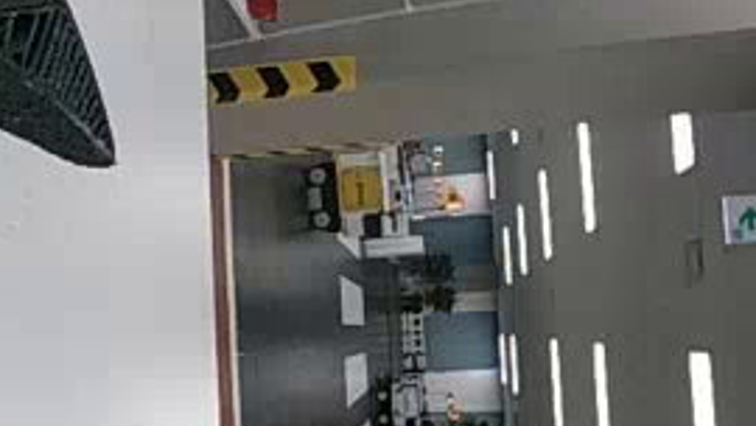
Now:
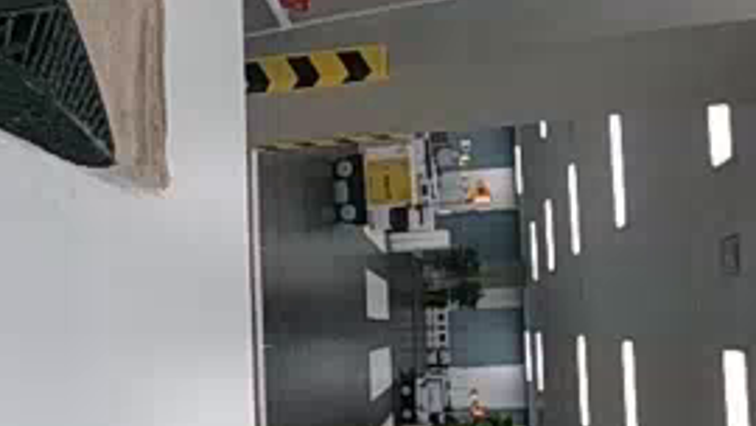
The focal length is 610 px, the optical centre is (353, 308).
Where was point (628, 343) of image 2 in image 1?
[599, 345]
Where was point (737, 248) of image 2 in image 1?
[700, 252]
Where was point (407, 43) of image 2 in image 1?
[376, 54]
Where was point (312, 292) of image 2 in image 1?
[286, 300]
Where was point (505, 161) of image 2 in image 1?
[477, 166]
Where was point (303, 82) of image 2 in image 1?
[273, 92]
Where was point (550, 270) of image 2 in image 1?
[523, 274]
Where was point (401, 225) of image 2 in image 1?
[375, 231]
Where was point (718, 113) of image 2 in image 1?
[680, 122]
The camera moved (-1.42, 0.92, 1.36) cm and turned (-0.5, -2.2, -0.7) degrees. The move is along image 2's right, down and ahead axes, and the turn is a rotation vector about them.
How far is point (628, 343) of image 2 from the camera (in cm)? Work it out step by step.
Same point in image 1: (599, 345)
Lens distortion: small
With the camera's turn undone = (599, 345) rotated by (0.5, 2.2, 0.7) degrees = (626, 343)
Disparity in x = 626 - 628 = -2 px, too small to triangulate
Depth by eye: about 612.9 cm
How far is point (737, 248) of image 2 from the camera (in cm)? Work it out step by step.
Same point in image 1: (700, 252)
Lens distortion: small
With the camera's turn undone = (700, 252) rotated by (0.5, 2.2, 0.7) degrees = (733, 250)
Disparity in x = 733 - 737 = -4 px, too small to triangulate
Depth by eye: about 365.4 cm
